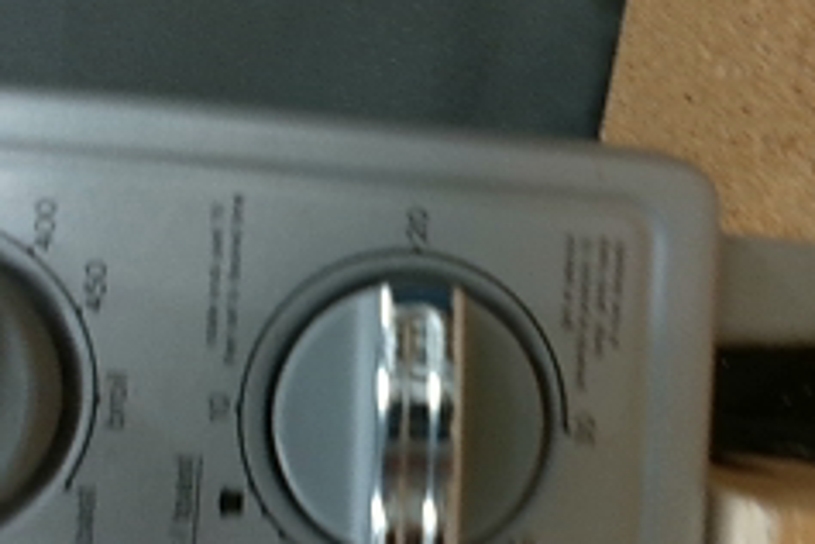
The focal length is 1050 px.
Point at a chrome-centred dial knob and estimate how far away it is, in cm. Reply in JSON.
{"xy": [410, 404], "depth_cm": 11.9}
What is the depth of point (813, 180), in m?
0.26
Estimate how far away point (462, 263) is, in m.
0.14
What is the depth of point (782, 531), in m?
0.14
